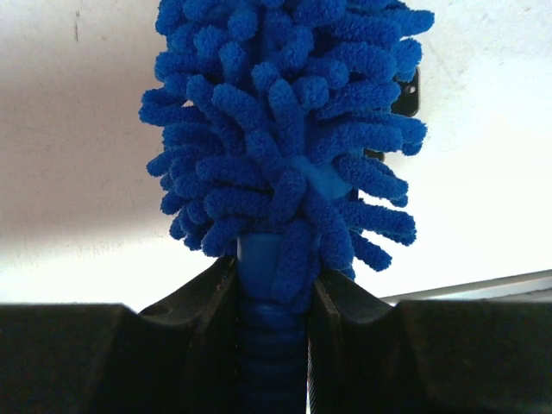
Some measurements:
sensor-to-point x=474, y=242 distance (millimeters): 271
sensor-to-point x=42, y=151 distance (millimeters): 225
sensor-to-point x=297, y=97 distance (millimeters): 100
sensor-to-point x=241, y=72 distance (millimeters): 104
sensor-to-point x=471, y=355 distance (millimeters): 31
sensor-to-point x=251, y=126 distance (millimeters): 103
